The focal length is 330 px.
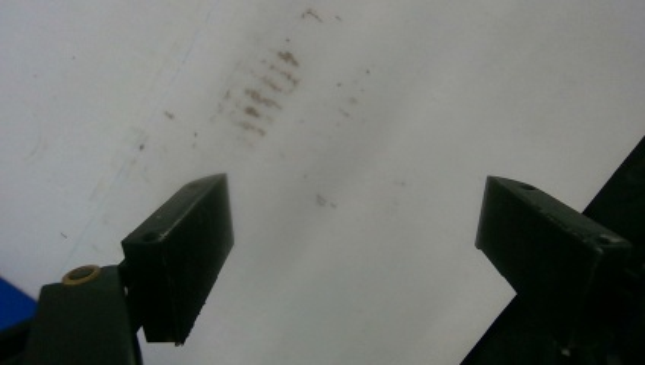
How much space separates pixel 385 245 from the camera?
0.804 ft

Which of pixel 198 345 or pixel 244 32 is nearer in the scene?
pixel 244 32

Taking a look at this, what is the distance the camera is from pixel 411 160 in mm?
237

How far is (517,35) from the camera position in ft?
0.736

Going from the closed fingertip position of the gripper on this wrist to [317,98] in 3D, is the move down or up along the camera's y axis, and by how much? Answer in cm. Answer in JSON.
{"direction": "up", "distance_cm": 6.7}

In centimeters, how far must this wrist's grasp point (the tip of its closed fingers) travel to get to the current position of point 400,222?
13.9

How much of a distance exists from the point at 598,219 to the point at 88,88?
380 millimetres

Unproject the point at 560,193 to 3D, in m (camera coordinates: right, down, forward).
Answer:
(0.172, 0.008, 0.237)

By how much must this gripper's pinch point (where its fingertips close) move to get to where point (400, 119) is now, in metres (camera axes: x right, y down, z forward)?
(0.046, -0.052, 0.120)

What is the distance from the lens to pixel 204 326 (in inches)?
10.10

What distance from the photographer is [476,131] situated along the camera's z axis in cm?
23.3

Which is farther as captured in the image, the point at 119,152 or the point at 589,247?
the point at 119,152

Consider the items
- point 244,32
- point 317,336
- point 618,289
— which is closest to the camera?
point 618,289

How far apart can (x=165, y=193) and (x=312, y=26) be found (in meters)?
0.161

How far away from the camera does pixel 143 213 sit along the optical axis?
0.807 ft

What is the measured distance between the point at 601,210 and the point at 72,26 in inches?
15.73

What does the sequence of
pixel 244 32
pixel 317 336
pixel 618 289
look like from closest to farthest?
pixel 618 289 → pixel 244 32 → pixel 317 336

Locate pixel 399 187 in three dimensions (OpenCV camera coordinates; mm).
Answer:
(55, 4, 240)

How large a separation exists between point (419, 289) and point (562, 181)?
12.9 centimetres

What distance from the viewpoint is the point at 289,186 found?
0.241 m

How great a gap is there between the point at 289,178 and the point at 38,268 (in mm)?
209

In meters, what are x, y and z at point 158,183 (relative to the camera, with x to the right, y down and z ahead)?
(-0.121, 0.000, 0.244)

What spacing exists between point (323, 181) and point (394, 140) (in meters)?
0.059

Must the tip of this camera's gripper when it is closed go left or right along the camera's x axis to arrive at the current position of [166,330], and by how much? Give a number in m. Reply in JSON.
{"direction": "left", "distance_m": 0.044}

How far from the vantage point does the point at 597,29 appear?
0.730ft

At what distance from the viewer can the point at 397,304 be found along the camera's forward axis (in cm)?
25.1
